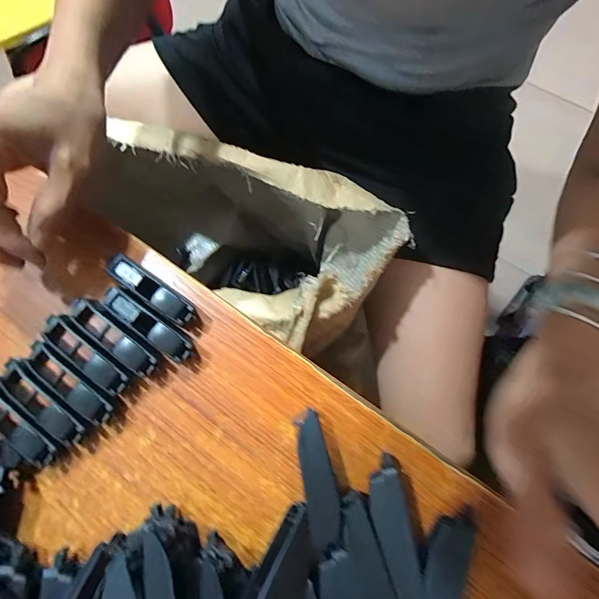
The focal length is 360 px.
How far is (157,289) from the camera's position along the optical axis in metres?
0.23

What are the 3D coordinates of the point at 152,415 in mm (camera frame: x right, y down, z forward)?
(-91, 71, 220)

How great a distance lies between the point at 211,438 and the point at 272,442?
3.7 cm

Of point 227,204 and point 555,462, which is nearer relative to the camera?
point 555,462

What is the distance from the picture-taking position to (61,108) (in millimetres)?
204

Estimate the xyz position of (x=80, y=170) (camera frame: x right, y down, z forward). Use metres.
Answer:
(-0.128, -0.076, 0.209)

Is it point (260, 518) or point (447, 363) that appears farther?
point (447, 363)

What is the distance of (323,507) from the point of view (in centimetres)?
18.7

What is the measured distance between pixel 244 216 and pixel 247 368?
0.38 m

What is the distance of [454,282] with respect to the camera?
0.34 m

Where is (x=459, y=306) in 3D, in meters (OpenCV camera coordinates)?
(0.153, 0.007, 0.342)

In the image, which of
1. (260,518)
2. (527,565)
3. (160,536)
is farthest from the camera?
(260,518)

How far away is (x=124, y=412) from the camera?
0.729 ft

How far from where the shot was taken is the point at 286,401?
21.6 cm

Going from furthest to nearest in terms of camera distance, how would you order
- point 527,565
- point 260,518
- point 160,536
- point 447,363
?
point 447,363 > point 260,518 > point 160,536 > point 527,565

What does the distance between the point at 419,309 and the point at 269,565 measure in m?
0.25

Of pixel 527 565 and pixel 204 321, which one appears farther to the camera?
pixel 204 321

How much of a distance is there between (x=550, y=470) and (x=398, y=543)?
0.08 meters

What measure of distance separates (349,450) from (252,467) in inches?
2.30

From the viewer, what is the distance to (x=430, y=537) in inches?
7.63

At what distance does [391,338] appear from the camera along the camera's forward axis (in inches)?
14.16

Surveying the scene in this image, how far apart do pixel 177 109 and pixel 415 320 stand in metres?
0.35

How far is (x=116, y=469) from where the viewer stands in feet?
0.70
